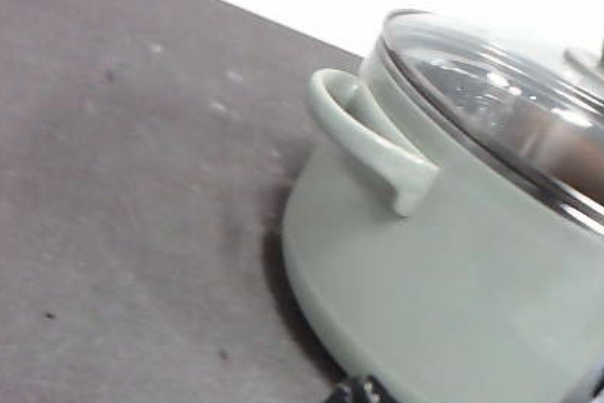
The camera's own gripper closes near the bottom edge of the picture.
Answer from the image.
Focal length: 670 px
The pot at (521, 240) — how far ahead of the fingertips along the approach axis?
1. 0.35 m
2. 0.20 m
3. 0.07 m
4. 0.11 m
4
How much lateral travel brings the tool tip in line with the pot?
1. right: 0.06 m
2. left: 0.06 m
1
